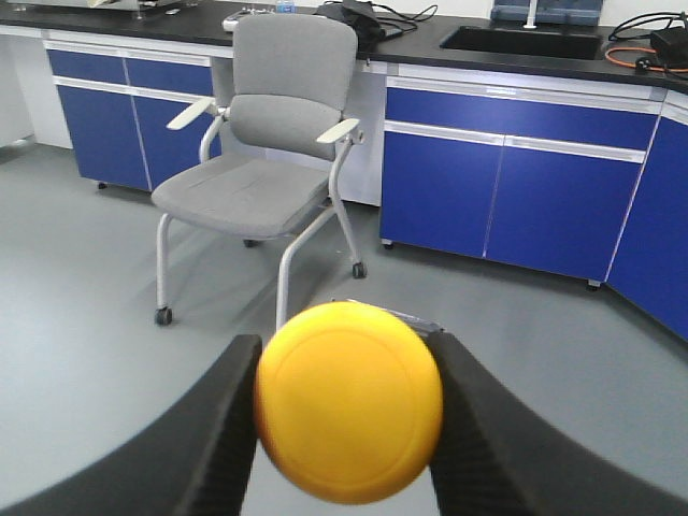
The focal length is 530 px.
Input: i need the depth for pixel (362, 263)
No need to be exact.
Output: 77in.
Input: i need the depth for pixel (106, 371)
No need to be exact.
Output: 62in.
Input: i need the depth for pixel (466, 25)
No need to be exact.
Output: 80in.
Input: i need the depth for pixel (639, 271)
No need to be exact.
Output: 66in.
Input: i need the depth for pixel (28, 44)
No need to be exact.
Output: 105in.
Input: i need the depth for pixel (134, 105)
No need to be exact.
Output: 85in.
